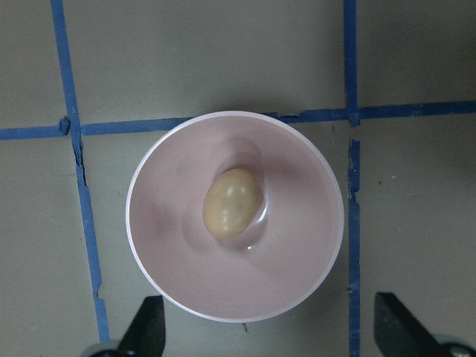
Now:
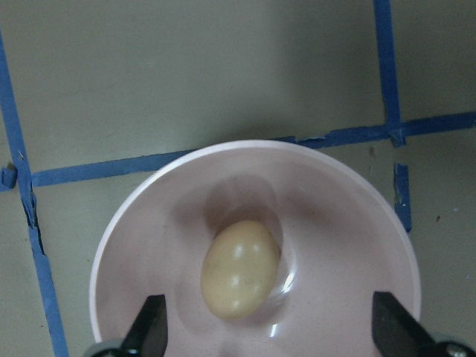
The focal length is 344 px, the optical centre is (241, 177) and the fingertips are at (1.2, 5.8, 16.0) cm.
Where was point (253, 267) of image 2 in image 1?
[240, 203]
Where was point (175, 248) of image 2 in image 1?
[184, 187]
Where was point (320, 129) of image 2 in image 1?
[296, 108]
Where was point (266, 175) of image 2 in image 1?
[253, 138]
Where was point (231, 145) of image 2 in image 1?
[225, 113]
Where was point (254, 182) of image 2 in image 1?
[244, 143]
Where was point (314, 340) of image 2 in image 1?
[277, 259]
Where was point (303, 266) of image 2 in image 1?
[275, 208]
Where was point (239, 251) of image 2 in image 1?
[231, 191]
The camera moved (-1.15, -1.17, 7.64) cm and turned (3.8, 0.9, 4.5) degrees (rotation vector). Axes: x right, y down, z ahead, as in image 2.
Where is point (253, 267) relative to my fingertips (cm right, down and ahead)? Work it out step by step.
In image 1: (240, 203)
Lens distortion: small
Corrected for the turn = (240, 203) rotated by (-3.8, -0.9, -4.5) degrees = (238, 226)
Parallax in y = 226 - 267 = -41 px
Pixels from centre = 226 - 177 = 49 px
Depth = (focal length · move down - pixels from centre · move ahead) / parallax = (344 · (-1.17) - 49 · 7.64) / (-41) = (-402.48 - 374.36) / (-41) = -776.84 / (-41) = 18.9 cm
Right of the camera = (x - centre x) · depth / focal length = (253 - 241) · 18.9 / 344 = 0.7 cm
Down from the camera = (y - centre y) · depth / focal length = (267 - 177) · 18.9 / 344 = 4.9 cm
From the fingertips = (right, down, depth) - fingertips = (0.7, 4.9, 18.9) - (1.2, 5.8, 16.0) = (-0.5, -0.9, 2.9) cm
Between the fingers? no
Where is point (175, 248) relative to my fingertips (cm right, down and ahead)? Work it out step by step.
In image 1: (184, 187)
Lens distortion: small
Corrected for the turn = (184, 187) rotated by (-3.8, -0.9, -4.5) degrees = (180, 215)
Parallax in y = 215 - 248 = -33 px
Pixels from centre = 215 - 177 = 38 px
Depth = (focal length · move down - pixels from centre · move ahead) / parallax = (344 · (-1.17) - 38 · 7.64) / (-33) = (-402.48 - 290.32) / (-33) = -692.8 / (-33) = 21.0 cm
Right of the camera = (x - centre x) · depth / focal length = (175 - 241) · 21.0 / 344 = -4.0 cm
Down from the camera = (y - centre y) · depth / focal length = (248 - 177) · 21.0 / 344 = 4.3 cm
From the fingertips = (right, down, depth) - fingertips = (-4.0, 4.3, 21.0) - (1.2, 5.8, 16.0) = (-5.2, -1.5, 5.0) cm
Between the fingers? no
